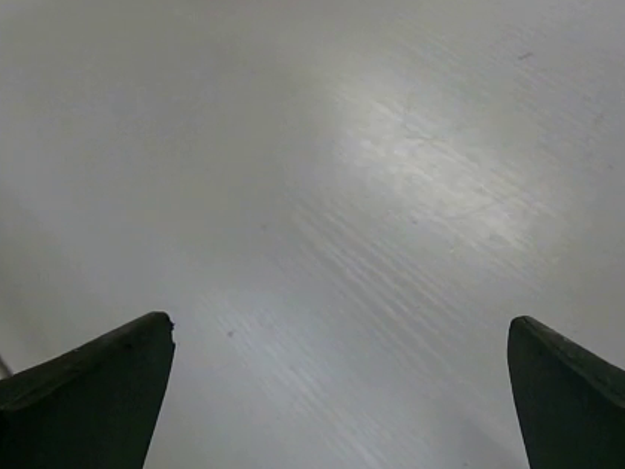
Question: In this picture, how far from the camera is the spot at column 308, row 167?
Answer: 31.9 cm

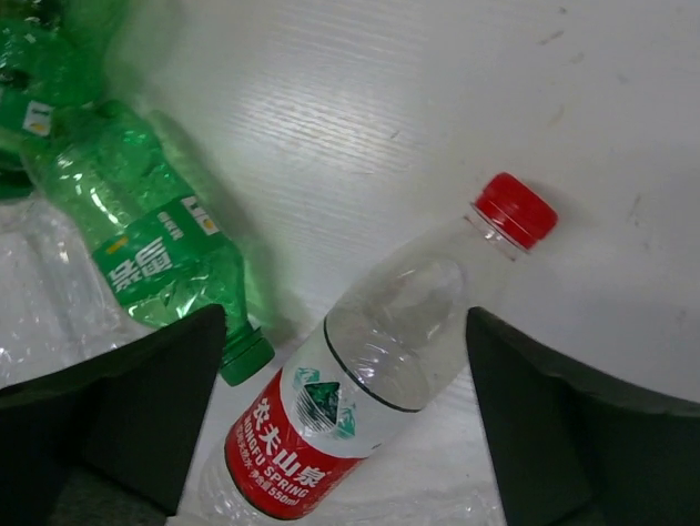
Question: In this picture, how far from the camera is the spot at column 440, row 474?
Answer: 25.0 cm

